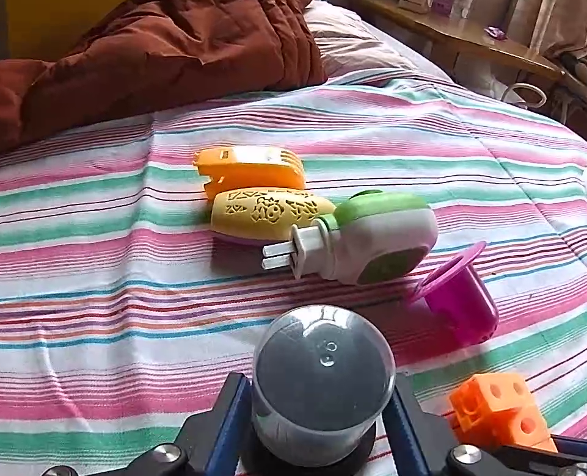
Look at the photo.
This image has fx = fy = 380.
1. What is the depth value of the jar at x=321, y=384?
3.7 in
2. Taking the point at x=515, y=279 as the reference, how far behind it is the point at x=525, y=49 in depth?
28.7 in
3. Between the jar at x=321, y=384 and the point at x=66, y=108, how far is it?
12.4 in
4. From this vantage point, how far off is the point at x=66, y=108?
10.8 in
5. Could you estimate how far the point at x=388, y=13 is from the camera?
33.5 in
